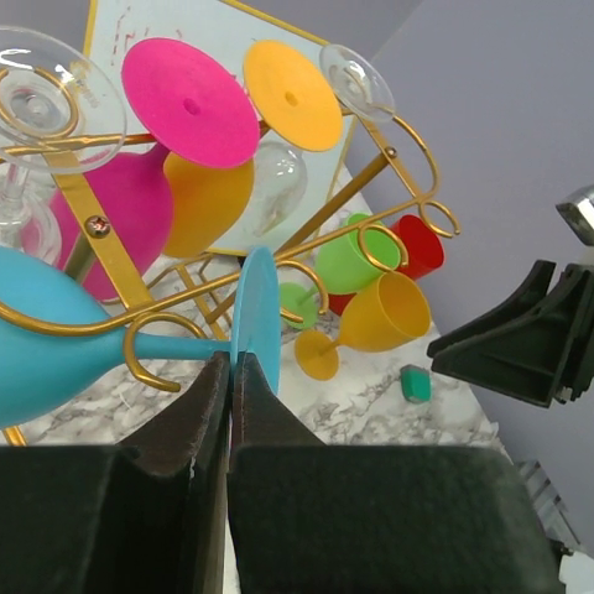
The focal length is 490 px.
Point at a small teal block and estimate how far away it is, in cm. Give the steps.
Pixel: (415, 378)
Endpoints: (415, 365), (415, 402)
Apparent size = 402 - 365 = 37 px
True size ~ 5.7 cm
Depth = focal length * true size / apparent size = 490 * 5.7 / 37 = 75.5 cm
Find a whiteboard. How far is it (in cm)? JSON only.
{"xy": [213, 25], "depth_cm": 51.2}
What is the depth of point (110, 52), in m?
0.479
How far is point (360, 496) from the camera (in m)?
0.031
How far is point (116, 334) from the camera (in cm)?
17.9
